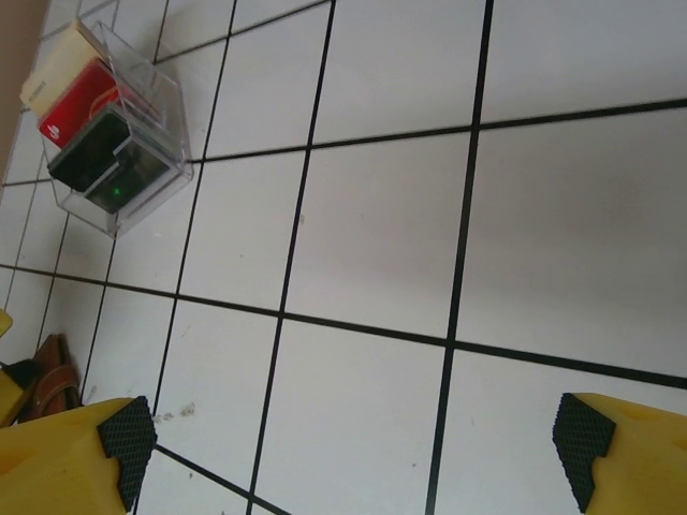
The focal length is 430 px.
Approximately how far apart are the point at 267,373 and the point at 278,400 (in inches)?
0.64

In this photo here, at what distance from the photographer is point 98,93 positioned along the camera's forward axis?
30.4 cm

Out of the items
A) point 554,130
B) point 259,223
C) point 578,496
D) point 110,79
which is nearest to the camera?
point 578,496

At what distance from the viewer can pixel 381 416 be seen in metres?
0.20

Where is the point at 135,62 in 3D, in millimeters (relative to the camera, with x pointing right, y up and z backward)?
(-164, 157, -331)

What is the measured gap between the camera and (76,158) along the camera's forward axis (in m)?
0.30

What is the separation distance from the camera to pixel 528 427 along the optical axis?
0.16 meters

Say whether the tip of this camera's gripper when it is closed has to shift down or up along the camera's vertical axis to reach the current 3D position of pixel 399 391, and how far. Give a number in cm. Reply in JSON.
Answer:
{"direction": "down", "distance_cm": 2.5}

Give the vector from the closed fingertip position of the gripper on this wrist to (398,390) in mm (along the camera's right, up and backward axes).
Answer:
(23, -24, -101)

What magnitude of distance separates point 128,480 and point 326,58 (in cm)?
24.5

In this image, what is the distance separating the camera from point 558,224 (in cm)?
16.9

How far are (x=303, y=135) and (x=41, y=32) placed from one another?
0.54m

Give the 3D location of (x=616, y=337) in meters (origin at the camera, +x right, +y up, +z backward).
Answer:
(0.099, -0.027, -0.152)

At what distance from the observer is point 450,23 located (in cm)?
21.4

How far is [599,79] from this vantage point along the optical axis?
6.70 inches

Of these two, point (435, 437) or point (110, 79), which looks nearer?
point (435, 437)

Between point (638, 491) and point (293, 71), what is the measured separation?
27.2cm

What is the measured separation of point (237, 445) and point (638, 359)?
0.20 meters

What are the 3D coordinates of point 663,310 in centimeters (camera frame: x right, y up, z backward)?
(11.1, -1.7, -14.6)

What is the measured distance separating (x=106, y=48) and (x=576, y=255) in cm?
33.3

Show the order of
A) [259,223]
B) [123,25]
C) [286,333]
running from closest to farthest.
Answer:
[286,333] → [259,223] → [123,25]

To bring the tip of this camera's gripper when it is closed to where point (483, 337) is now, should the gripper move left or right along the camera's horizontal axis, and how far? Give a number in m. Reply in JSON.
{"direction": "right", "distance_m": 0.057}

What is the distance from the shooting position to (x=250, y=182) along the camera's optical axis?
0.904ft

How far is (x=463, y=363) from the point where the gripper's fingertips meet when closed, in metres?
0.10

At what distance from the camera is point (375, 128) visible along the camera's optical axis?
228 millimetres

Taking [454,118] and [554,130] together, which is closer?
[554,130]

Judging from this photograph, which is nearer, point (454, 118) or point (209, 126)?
point (454, 118)
